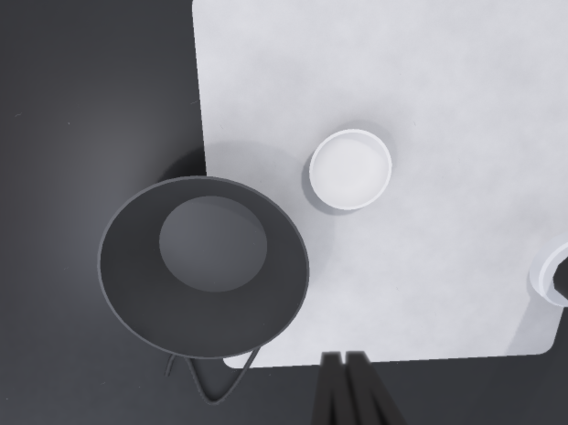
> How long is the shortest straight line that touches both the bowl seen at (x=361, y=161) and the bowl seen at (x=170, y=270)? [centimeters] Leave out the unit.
4.4
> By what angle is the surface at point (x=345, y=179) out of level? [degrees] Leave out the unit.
0
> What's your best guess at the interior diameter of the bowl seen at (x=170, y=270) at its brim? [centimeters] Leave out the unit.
18.6
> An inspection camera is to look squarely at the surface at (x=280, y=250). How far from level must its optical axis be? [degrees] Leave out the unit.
33
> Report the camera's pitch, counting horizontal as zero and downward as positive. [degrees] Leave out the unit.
69
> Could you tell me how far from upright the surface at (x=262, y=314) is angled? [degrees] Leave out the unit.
30
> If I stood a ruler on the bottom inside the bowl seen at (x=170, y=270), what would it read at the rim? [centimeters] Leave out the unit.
6.2
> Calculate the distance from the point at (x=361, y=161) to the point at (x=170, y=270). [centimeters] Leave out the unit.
23.1
